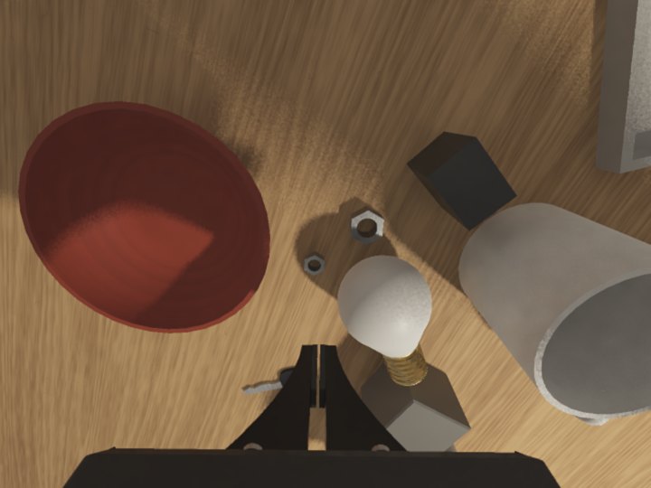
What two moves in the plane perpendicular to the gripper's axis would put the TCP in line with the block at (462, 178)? right by 0.067 metres, up by 0.077 metres
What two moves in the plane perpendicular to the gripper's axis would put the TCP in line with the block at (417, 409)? right by 0.061 metres, down by 0.066 metres
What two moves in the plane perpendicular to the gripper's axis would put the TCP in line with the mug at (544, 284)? right by 0.099 metres, up by 0.036 metres
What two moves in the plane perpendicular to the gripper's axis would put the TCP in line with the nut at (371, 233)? right by 0.032 metres, up by 0.037 metres
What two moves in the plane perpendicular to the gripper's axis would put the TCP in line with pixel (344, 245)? right by 0.016 metres, up by 0.027 metres
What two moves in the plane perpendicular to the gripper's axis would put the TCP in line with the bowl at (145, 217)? left by 0.108 metres, up by 0.047 metres
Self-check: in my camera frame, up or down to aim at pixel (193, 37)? up
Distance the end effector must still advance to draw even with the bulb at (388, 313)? 0.018 metres
